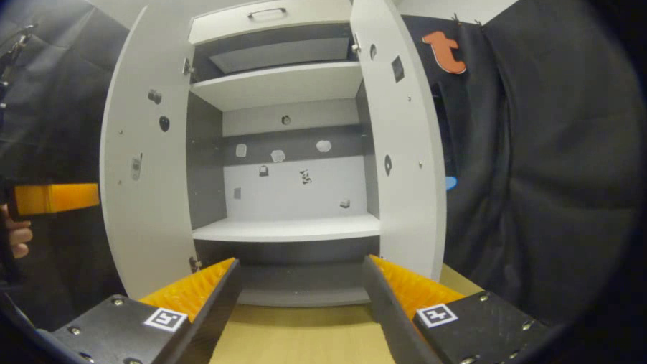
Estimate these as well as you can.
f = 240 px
**Tell me how far into the scene the shoe cabinet at (284, 189) sits, measured from the camera.**
743 millimeters

**How far into the scene is the point at (199, 301), counting from the camera?**
87 millimeters

**Distance, the shoe cabinet at (284, 189) to the point at (303, 116)?**
278 millimeters

**The point at (303, 116) or the point at (129, 133), farther from camera?**
The point at (303, 116)

**Find the depth of the point at (351, 113).**
710 millimeters

**So how far away from us is the point at (361, 30) in this picture?**
394 millimeters

**What distance is the point at (271, 66) from the camera at?**
677 millimeters

**I want to know how far the point at (371, 158) is from the camera.**
603 millimeters

